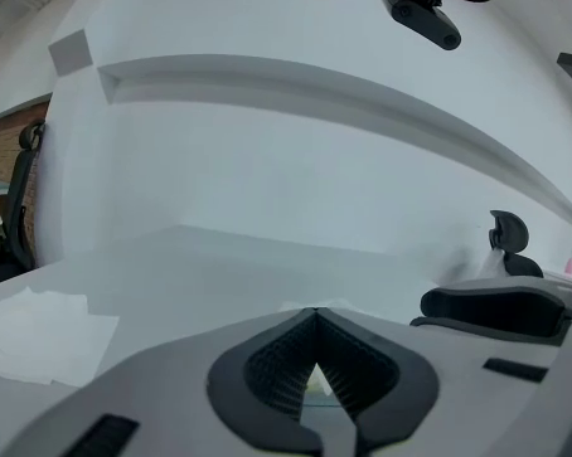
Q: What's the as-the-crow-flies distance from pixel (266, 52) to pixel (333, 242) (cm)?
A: 87.8 centimetres
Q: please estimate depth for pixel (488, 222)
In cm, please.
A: 86.1 centimetres
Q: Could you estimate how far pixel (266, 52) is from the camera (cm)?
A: 58.5 centimetres
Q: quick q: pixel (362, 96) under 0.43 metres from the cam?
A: no
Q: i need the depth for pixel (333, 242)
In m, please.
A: 0.878 metres
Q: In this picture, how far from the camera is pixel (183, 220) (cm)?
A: 85.8 centimetres
